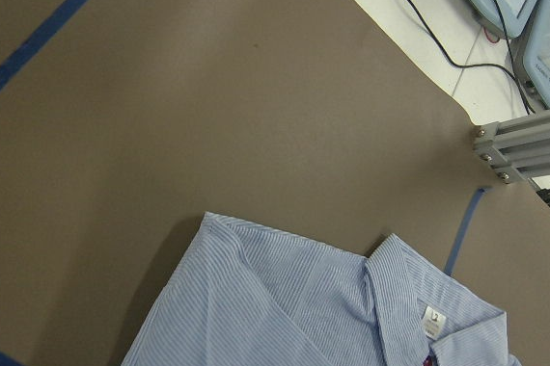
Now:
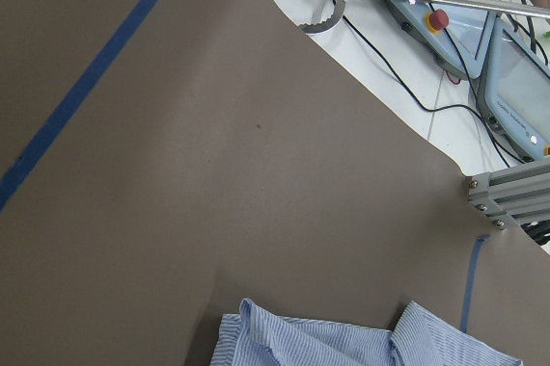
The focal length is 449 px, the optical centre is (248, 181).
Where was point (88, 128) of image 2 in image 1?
[89, 25]
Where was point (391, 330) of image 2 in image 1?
[366, 257]
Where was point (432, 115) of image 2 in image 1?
[461, 71]
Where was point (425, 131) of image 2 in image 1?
[450, 87]
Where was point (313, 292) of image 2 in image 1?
[291, 207]
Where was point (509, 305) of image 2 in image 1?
[503, 259]
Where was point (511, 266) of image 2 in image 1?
[513, 222]
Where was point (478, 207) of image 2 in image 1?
[482, 157]
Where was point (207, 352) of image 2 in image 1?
[180, 241]
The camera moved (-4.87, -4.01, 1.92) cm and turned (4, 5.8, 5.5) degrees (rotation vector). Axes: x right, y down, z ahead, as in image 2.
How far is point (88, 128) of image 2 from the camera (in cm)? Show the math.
Same point in image 1: (89, 25)
Lens distortion: small
Corrected for the turn = (89, 25) rotated by (-4, -5.8, -5.5) degrees = (26, 72)
Shift in x = 26 − 88 = -62 px
Pixels from centre = 26 − 248 = -222 px
Depth = (focal length × move right − pixels from centre × move ahead) ÷ shift = (449 × (-4.87) − (-222) × 1.92) ÷ (-62) = (-2186.63 − (-426.24)) ÷ (-62) = -1760.39 ÷ (-62) = 28.4 cm
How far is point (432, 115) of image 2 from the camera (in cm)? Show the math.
Same point in image 1: (461, 71)
Lens distortion: small
Corrected for the turn = (461, 71) rotated by (-4, -5.8, -5.5) degrees = (396, 91)
Shift in x = 396 − 432 = -36 px
Pixels from centre = 396 − 248 = 148 px
Depth = (focal length × move right − pixels from centre × move ahead) ÷ shift = (449 × (-4.87) − 148 × 1.92) ÷ (-36) = (-2186.63 − 284.16) ÷ (-36) = -2470.79 ÷ (-36) = 68.6 cm
